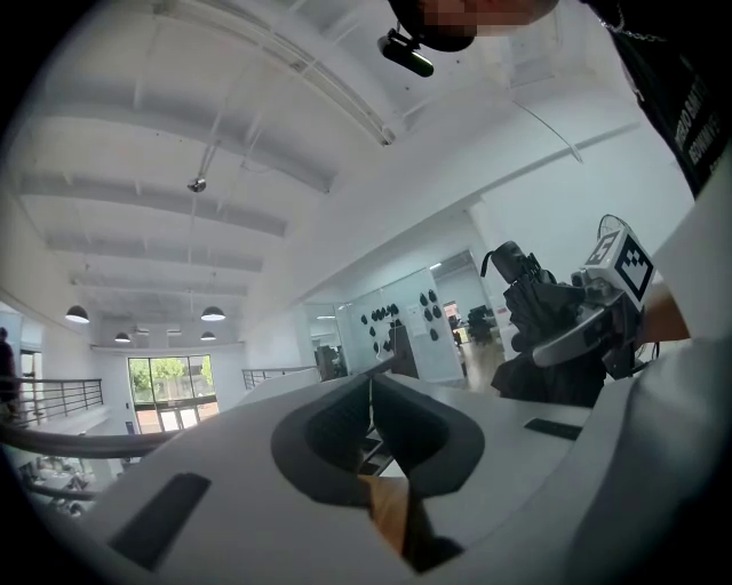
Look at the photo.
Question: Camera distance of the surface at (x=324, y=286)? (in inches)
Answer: 99.3 in

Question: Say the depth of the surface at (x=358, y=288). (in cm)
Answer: 432.1 cm

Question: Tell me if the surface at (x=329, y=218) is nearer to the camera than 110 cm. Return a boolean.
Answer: false

